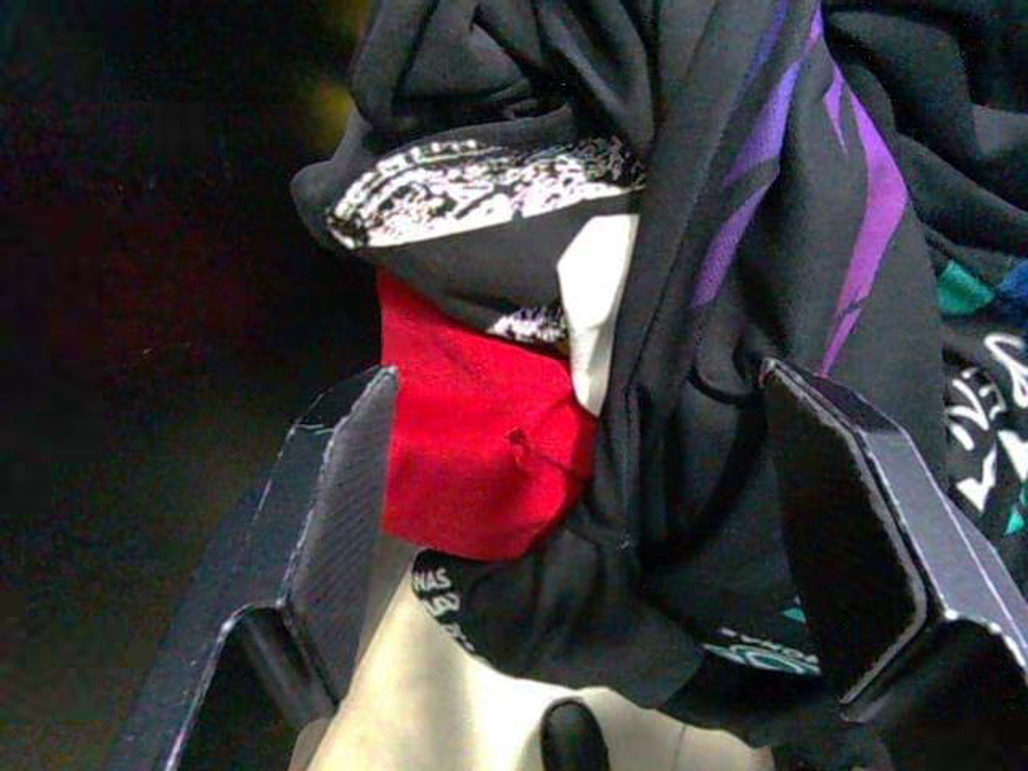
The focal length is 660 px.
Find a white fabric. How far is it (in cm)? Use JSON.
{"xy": [595, 261], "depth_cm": 16.3}
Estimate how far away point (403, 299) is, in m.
0.200
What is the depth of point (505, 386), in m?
0.186
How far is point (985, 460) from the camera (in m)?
0.168
